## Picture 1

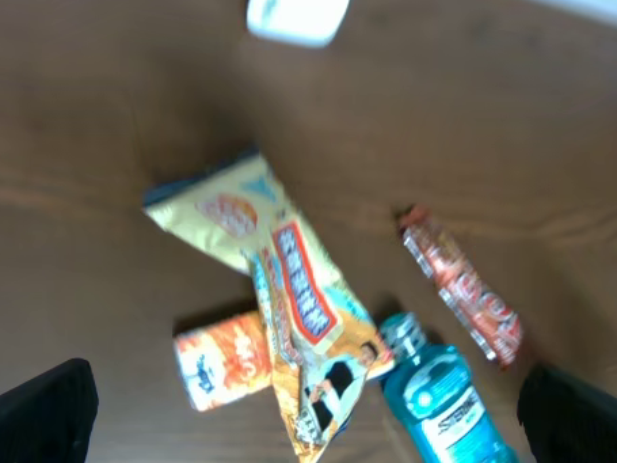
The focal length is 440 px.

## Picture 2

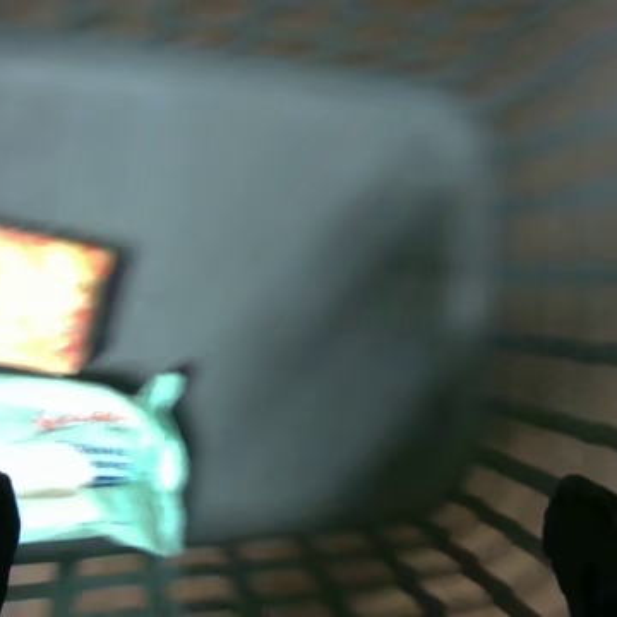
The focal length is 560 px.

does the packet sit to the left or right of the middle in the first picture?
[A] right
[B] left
A
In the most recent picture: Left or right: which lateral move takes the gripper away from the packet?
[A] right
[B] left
A
